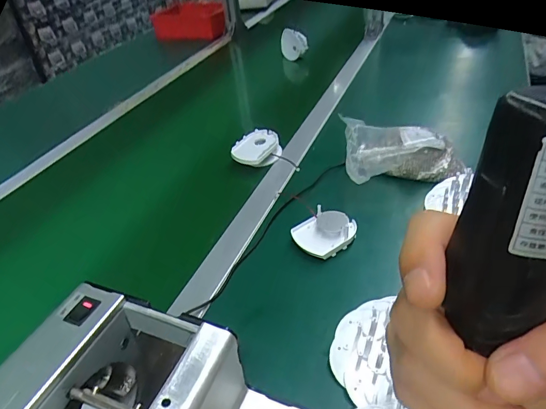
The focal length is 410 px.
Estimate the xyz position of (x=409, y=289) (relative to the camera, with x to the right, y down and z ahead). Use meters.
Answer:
(0.048, 0.030, 0.145)

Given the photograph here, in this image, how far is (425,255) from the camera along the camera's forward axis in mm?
147

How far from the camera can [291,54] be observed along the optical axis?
3.684 feet

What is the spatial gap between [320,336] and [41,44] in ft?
8.160

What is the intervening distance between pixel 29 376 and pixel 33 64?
2464mm

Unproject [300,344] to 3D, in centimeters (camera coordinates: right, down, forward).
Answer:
(2.7, 13.7, 40.5)

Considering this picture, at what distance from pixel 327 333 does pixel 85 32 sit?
8.595 feet

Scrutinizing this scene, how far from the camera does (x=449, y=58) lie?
830mm

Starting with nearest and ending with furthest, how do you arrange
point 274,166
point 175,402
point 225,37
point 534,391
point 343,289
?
point 534,391 < point 175,402 < point 343,289 < point 274,166 < point 225,37

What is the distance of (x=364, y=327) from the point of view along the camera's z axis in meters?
0.401

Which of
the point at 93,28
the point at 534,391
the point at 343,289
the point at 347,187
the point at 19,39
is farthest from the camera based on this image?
the point at 93,28

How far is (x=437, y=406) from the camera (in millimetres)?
173

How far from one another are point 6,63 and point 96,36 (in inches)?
26.92

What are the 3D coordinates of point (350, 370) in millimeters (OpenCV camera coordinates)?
(71, 151, 375)

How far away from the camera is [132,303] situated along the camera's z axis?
27.9 centimetres

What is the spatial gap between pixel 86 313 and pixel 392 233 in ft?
1.318

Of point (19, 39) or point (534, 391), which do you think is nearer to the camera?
point (534, 391)

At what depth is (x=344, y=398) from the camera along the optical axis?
365mm

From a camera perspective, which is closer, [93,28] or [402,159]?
[402,159]

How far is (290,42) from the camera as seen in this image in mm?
1073

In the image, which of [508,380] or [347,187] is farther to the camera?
[347,187]

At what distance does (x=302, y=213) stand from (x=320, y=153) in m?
0.245

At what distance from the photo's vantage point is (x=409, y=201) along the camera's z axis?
60.1cm
